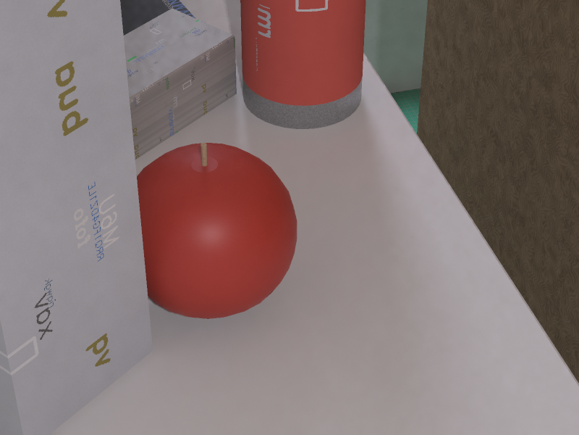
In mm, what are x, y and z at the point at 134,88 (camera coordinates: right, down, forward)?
(-77, -64, 628)

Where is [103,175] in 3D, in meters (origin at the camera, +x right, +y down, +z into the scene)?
(-0.069, -0.015, 0.463)

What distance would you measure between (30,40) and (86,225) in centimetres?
8.7

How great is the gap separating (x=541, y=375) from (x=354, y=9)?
0.706ft

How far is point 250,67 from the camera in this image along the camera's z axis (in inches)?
26.06

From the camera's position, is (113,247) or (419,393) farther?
(419,393)

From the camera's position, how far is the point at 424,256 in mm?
588

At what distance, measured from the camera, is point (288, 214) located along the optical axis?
531 millimetres

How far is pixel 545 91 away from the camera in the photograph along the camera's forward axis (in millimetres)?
1080

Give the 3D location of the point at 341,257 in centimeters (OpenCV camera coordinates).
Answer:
(2.5, 1.8, 58.8)

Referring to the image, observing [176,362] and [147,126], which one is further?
[147,126]

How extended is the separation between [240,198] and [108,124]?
81 millimetres

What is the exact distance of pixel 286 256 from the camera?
0.531m

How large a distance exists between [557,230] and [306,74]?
0.520 m

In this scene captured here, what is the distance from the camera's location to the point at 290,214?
0.534m

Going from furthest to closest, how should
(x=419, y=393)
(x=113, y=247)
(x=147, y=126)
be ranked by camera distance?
(x=147, y=126), (x=419, y=393), (x=113, y=247)

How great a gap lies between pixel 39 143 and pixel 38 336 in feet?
0.269

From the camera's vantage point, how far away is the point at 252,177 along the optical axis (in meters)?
0.524

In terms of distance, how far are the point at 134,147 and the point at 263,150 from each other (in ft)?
0.217

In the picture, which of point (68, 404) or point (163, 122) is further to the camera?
point (163, 122)

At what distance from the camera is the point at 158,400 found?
0.518 metres

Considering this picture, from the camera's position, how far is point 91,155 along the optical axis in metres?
0.453

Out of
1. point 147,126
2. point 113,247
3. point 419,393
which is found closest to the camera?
point 113,247
